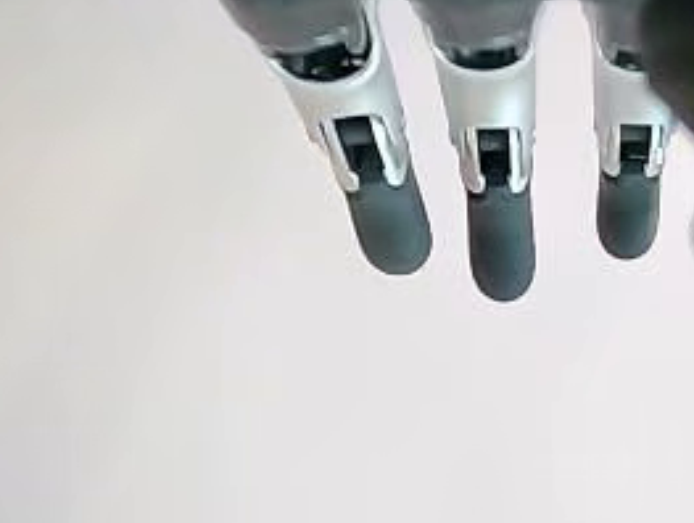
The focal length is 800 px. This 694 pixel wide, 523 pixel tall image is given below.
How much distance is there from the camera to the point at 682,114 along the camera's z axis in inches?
2.26

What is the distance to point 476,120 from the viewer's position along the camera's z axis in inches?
5.43

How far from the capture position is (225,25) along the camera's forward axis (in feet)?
1.007

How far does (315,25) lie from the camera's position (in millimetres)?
103
